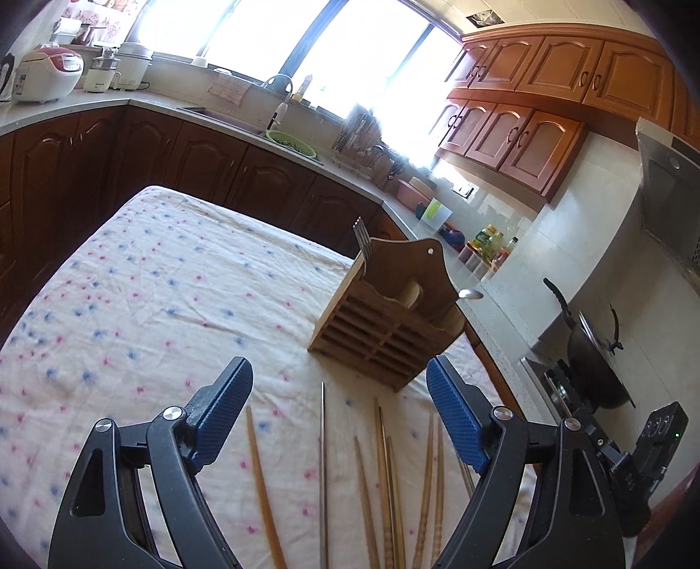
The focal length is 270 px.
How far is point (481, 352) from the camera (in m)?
0.588
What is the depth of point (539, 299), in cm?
74.7
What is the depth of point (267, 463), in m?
0.188
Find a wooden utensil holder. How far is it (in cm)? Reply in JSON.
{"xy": [390, 324], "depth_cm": 29.4}
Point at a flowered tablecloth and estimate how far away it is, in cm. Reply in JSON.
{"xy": [145, 280], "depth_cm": 25.9}
